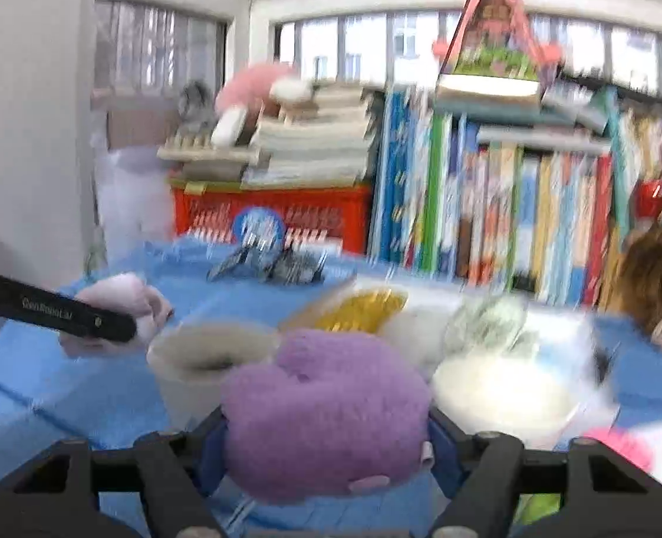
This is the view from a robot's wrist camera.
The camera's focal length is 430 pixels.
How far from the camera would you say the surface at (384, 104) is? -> 63.6 cm
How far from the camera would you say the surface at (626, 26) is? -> 59.3 cm
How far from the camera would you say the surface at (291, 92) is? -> 66.2 cm
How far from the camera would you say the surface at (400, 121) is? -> 62.4 cm
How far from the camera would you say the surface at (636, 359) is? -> 40.6 cm
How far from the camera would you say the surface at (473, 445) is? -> 9.1 cm
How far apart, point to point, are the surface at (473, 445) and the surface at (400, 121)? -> 59.6 cm
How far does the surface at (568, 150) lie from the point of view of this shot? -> 56.4 cm
